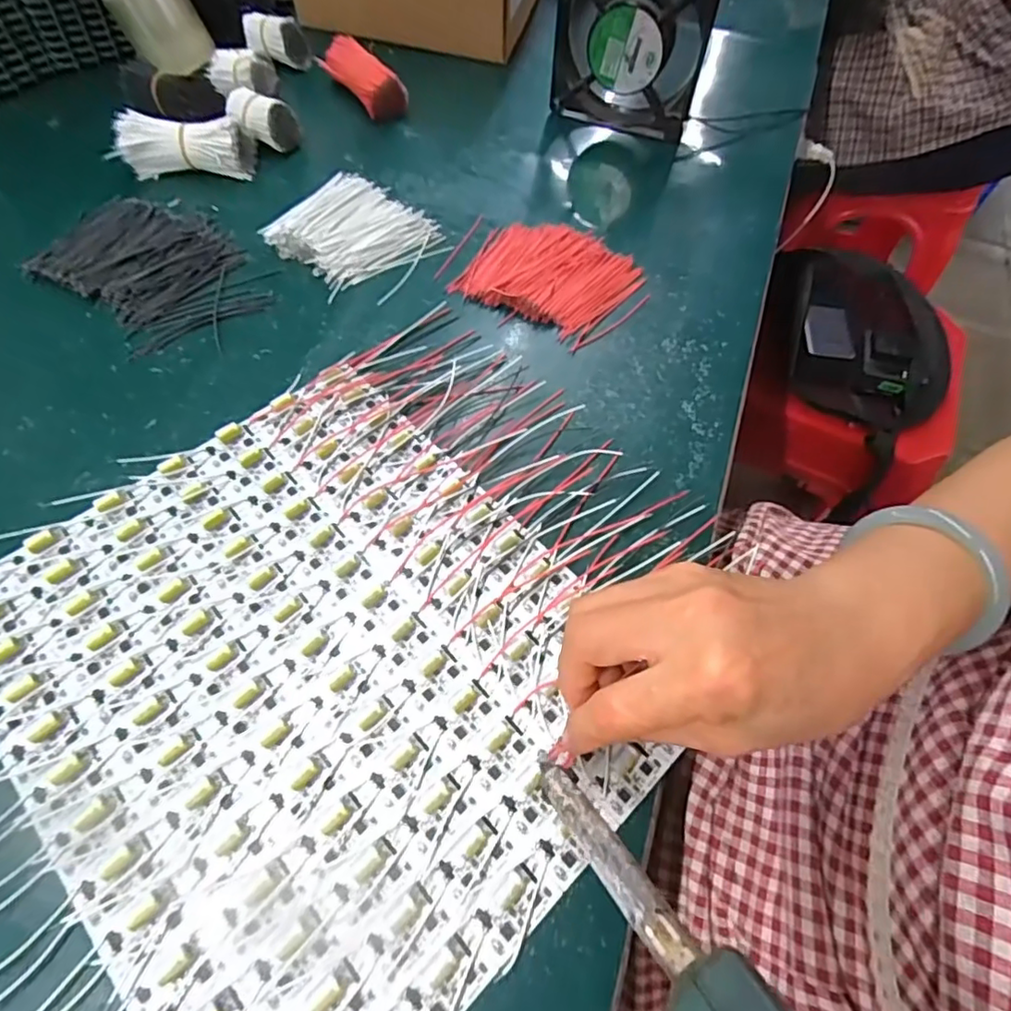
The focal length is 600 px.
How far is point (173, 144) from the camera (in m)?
0.440
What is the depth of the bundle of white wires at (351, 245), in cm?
43.4
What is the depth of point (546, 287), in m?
0.409
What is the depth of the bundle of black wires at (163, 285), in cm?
40.7
